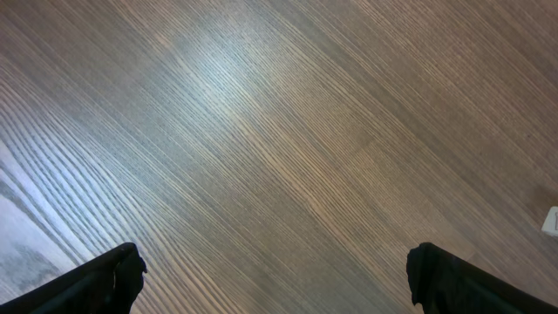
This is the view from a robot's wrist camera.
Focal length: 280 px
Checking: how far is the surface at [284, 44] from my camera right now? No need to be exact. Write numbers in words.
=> thirty centimetres
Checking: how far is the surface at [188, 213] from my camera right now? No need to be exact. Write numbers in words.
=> twenty-nine centimetres
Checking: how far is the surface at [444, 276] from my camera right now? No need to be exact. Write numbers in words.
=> eight centimetres
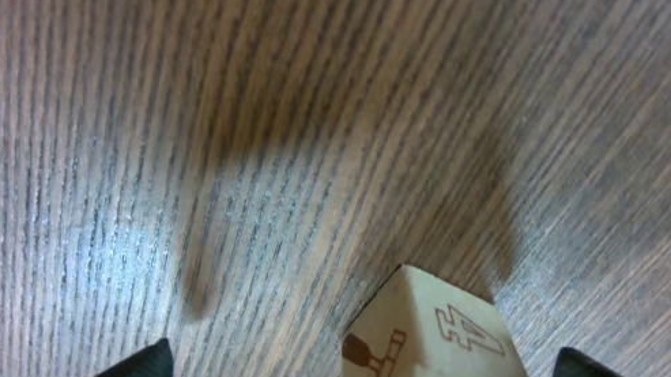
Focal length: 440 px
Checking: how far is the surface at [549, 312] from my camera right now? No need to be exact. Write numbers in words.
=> eleven centimetres
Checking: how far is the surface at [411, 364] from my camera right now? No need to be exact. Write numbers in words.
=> seven centimetres
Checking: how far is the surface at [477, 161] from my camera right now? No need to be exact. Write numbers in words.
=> nine centimetres
